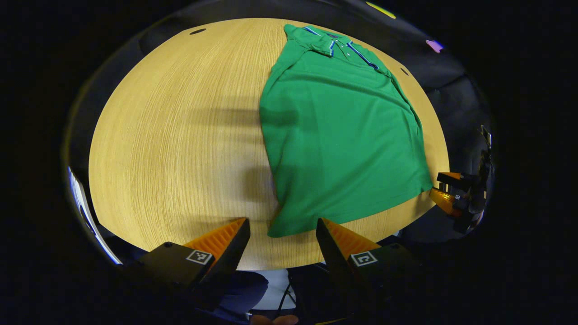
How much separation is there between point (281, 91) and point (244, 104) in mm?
51

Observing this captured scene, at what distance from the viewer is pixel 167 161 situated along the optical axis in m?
0.119

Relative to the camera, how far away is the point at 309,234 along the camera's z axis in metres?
0.147

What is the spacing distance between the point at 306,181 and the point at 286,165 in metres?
0.029

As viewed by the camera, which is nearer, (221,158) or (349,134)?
(221,158)

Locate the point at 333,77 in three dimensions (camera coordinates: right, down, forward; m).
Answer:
(0.076, -0.162, 0.187)

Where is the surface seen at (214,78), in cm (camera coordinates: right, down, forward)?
(-10.1, -13.6, 14.5)

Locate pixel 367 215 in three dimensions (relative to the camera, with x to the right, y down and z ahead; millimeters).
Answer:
(109, 78, 164)

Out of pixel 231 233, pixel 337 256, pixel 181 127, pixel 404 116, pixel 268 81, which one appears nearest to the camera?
pixel 337 256

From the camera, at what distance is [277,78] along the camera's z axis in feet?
0.531

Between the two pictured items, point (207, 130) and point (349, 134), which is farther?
point (349, 134)

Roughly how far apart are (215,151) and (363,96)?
0.804 ft

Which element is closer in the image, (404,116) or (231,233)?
(231,233)

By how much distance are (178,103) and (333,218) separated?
0.830ft

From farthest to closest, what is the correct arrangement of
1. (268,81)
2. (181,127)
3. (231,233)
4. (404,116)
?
(404,116) → (268,81) → (181,127) → (231,233)

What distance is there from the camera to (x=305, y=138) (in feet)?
0.514

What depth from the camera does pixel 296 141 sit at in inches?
6.03

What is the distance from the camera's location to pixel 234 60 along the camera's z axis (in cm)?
15.7

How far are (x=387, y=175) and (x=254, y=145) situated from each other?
0.192m

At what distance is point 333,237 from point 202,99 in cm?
21.7

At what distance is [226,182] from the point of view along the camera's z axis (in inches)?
5.25

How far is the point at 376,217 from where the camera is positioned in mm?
170

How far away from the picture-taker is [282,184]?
0.144 metres
